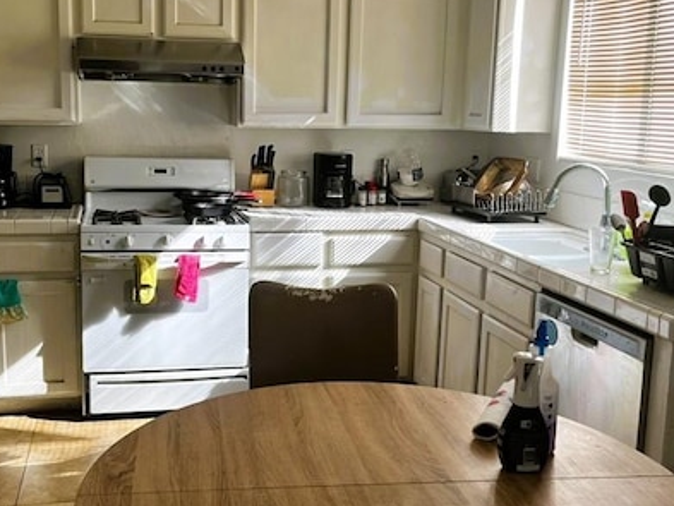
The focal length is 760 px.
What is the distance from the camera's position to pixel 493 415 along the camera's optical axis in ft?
5.26

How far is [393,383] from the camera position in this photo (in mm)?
1969

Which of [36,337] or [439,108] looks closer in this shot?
[36,337]

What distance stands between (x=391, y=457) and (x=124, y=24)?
2.60 m

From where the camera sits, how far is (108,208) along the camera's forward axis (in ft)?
12.2

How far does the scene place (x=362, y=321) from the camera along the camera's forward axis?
2146 millimetres

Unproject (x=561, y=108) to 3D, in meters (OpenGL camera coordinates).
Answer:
(1.03, 0.67, -3.62)

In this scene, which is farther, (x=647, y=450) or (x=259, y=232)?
(x=259, y=232)

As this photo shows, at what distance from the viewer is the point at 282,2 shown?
359cm

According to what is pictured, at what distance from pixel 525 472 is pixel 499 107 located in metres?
2.49

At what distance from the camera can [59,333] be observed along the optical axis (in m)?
3.34

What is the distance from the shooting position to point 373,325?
7.06 ft

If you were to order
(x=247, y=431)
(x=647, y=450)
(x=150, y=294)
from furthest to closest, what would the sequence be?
1. (x=150, y=294)
2. (x=647, y=450)
3. (x=247, y=431)

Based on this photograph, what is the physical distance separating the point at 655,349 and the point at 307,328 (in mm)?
935

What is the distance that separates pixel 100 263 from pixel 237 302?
646 millimetres

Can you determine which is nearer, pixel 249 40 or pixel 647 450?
pixel 647 450

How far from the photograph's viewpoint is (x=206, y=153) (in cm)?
392

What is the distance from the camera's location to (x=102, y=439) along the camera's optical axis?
3241 millimetres

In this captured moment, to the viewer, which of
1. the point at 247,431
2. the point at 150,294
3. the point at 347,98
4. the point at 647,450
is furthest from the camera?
the point at 347,98

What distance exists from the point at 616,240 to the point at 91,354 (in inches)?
86.2

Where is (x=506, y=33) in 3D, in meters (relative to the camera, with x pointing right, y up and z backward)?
(0.78, 1.01, -3.58)

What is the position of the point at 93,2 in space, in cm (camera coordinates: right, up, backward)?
(-110, 113, -331)

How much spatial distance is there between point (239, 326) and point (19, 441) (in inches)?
42.4
